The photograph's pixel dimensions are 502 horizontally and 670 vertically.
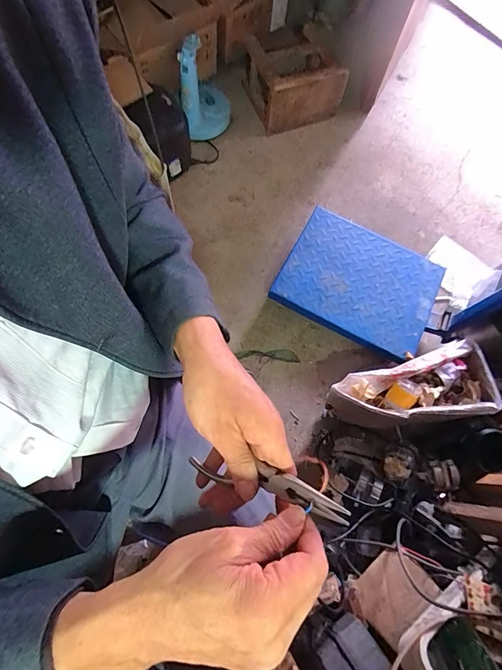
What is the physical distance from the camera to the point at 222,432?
28.9cm

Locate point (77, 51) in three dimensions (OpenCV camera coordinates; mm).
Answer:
(-100, -164, 214)

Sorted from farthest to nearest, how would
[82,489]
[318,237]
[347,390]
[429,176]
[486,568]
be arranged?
[429,176]
[318,237]
[347,390]
[486,568]
[82,489]

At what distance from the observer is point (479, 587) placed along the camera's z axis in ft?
2.224

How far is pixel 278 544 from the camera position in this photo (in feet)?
0.836

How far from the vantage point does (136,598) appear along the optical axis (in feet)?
0.741

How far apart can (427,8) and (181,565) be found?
87.32 inches

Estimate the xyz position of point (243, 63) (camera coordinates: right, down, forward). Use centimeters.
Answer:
(-2.6, -91.7, 125.6)

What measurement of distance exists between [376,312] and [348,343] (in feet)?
0.391

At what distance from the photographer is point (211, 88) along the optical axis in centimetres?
127.6

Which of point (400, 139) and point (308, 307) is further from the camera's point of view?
point (400, 139)

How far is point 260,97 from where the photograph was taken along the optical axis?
1.318 metres

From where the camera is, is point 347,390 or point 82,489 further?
point 347,390

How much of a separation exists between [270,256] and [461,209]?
748 mm

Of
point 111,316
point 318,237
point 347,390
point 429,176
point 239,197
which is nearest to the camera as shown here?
point 111,316

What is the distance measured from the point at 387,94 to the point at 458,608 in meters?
1.643

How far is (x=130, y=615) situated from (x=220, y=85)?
61.85 inches

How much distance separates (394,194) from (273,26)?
692 millimetres

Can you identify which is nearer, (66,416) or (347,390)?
(66,416)

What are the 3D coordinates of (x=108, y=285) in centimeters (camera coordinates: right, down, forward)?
(-10.2, -3.6, 26.6)

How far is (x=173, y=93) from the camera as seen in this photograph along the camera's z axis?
1.149m

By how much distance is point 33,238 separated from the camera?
220 millimetres

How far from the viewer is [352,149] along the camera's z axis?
1373 mm
